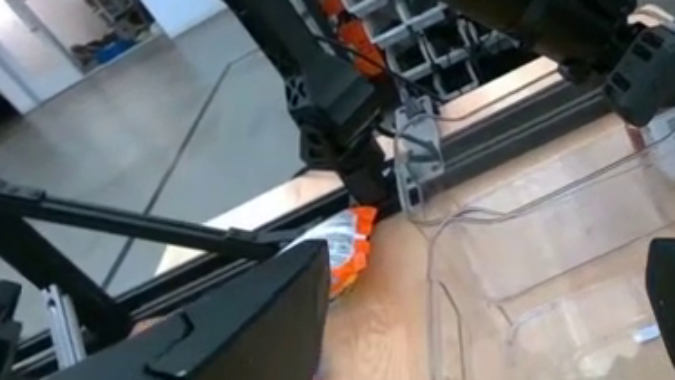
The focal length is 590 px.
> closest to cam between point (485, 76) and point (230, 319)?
point (230, 319)
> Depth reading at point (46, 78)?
5.70 m
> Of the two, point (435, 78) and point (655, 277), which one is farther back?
point (435, 78)
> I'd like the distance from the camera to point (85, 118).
5.72 m
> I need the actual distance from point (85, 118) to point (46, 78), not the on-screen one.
0.49 m
